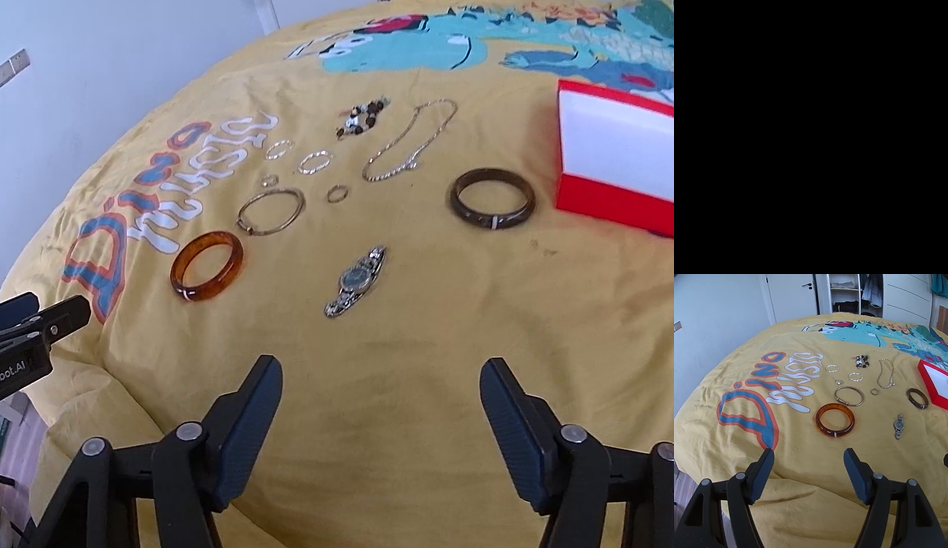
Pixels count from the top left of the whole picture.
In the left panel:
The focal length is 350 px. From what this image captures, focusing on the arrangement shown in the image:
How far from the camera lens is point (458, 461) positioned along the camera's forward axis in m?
0.161

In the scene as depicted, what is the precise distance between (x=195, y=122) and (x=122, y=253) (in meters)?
0.340

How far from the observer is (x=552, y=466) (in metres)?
0.057

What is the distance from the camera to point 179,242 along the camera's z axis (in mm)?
341

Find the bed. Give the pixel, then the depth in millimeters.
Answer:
[546,338], 187 millimeters

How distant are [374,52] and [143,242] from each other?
542 millimetres

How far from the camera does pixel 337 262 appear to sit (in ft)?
0.897

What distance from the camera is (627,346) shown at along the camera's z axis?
0.162 meters

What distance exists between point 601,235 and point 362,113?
32.5 centimetres

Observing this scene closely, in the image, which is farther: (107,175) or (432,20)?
(432,20)

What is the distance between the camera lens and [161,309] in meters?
0.287

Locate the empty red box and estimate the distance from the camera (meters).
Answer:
[654, 218], 0.191 meters

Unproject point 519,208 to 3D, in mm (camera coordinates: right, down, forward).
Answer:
(148, -54, 258)

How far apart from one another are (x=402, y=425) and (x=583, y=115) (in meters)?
0.397

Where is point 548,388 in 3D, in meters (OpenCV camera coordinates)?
(0.119, 0.067, 0.168)

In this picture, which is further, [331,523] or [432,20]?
[432,20]

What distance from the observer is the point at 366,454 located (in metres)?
0.178

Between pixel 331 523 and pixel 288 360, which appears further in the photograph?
pixel 288 360

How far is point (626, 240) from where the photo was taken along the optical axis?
0.678 ft
